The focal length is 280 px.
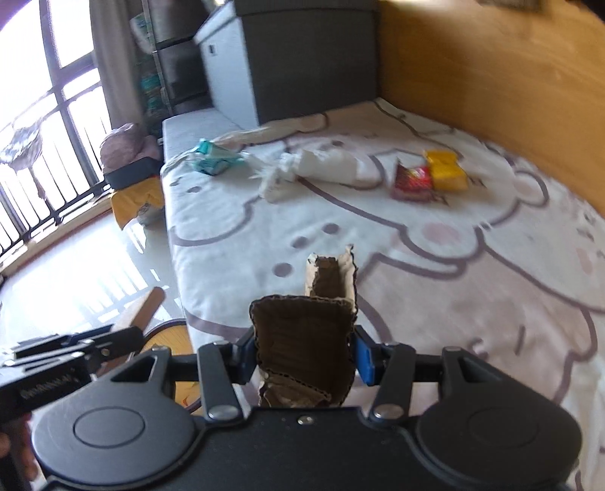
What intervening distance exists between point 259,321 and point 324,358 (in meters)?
0.03

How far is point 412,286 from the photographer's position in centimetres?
26.0

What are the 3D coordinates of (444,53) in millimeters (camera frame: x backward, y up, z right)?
(-426, 446, 288)

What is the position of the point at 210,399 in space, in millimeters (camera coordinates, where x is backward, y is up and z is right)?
(-61, -34, -24)

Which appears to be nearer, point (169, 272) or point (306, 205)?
point (306, 205)

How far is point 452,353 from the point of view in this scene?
82 mm

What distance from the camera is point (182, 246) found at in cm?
33.7

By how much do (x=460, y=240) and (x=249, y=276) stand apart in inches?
9.54

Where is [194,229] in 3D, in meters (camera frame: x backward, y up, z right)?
(-0.360, 0.045, -0.155)

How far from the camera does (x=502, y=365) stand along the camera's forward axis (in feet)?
0.61

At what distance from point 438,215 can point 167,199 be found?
0.43m

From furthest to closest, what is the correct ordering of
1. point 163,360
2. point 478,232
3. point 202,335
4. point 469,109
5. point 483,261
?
point 469,109 > point 478,232 > point 483,261 > point 202,335 > point 163,360

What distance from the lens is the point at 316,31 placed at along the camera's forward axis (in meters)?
0.48

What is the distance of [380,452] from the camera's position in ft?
0.14

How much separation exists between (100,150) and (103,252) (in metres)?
0.59

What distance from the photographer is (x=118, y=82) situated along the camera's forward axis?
3.730 ft

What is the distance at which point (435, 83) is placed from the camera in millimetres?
494

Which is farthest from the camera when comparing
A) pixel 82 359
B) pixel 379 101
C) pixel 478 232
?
pixel 379 101

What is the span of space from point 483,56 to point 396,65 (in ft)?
0.84

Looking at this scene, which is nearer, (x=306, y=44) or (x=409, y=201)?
(x=409, y=201)

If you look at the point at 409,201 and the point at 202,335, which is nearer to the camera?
the point at 202,335

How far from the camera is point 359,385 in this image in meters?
0.19

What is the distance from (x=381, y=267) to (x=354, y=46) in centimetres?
59.7
